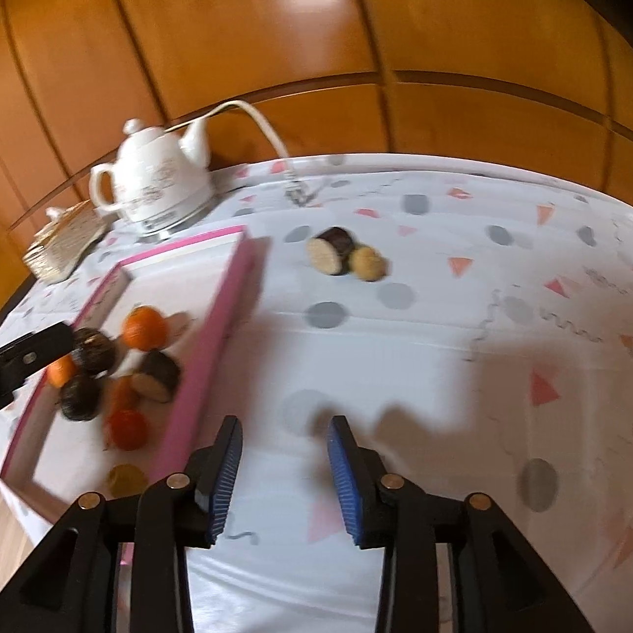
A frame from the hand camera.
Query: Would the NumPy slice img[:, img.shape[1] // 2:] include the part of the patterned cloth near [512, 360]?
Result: Yes.
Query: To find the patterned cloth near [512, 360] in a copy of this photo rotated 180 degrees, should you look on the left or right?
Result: Left.
